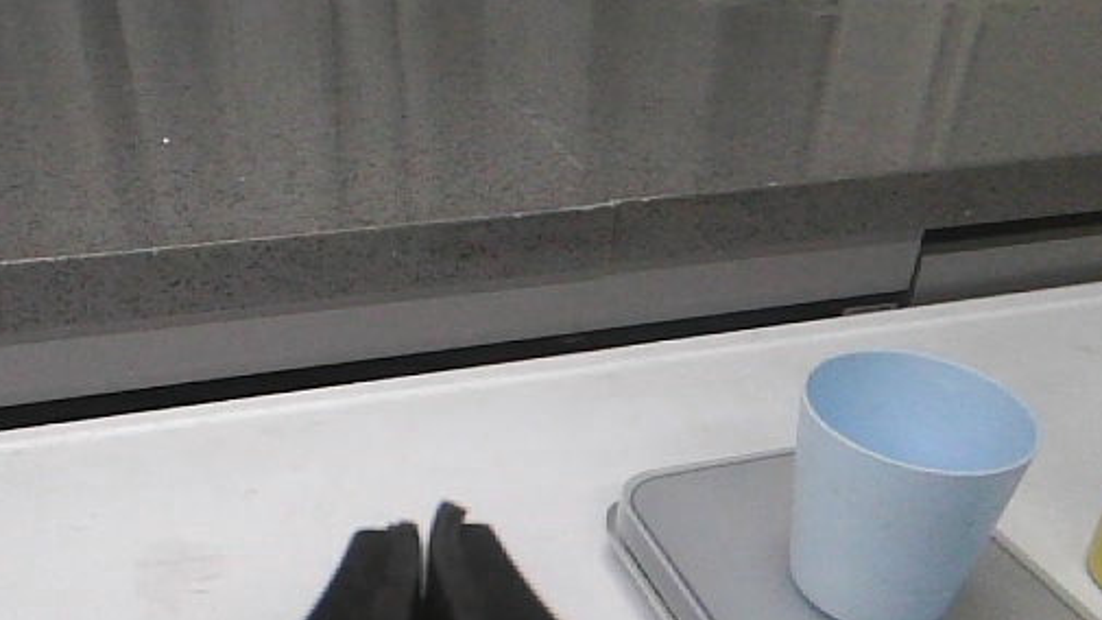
1. What's the real length of the cup @ column 882, row 566, longest dimension?
101 mm.
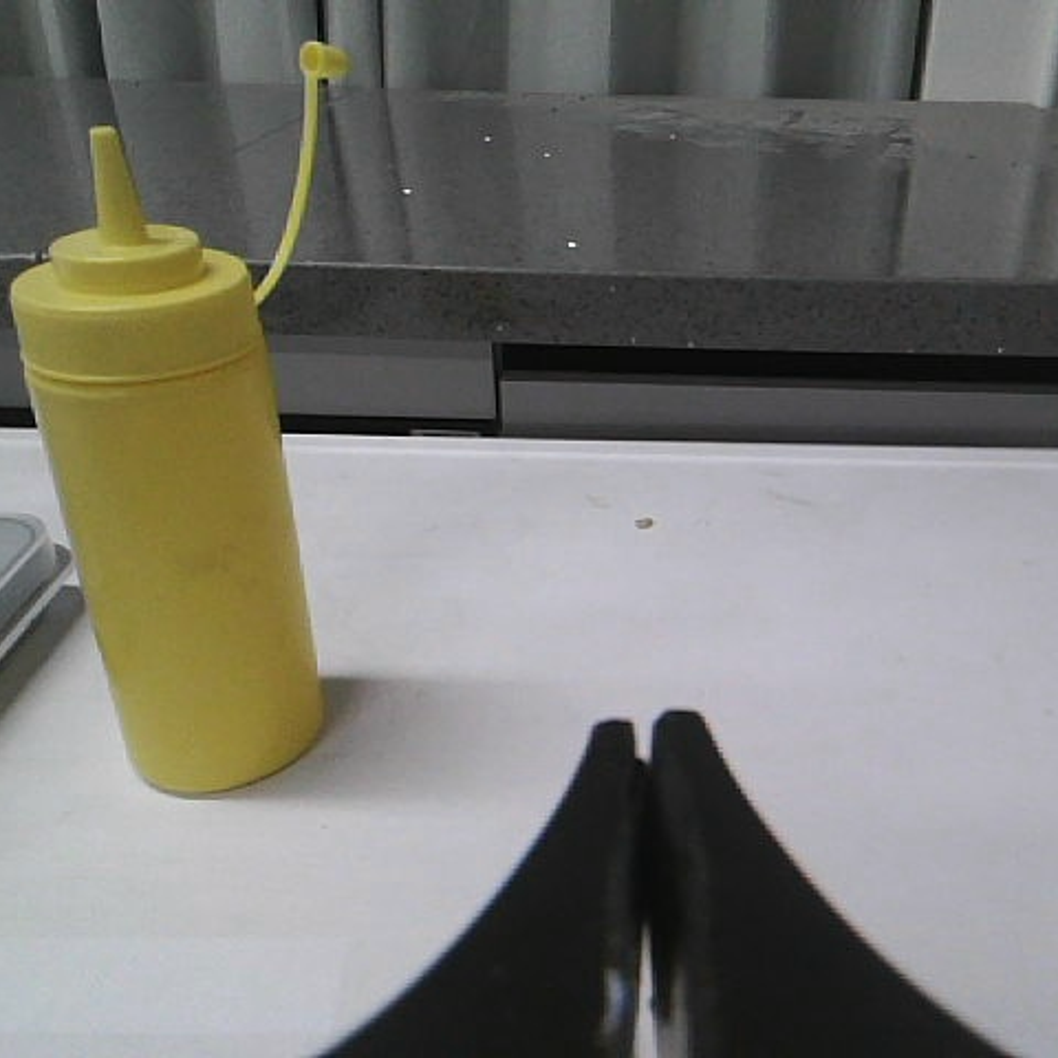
2. What's the real length of the bottle, longest dimension?
199 mm.
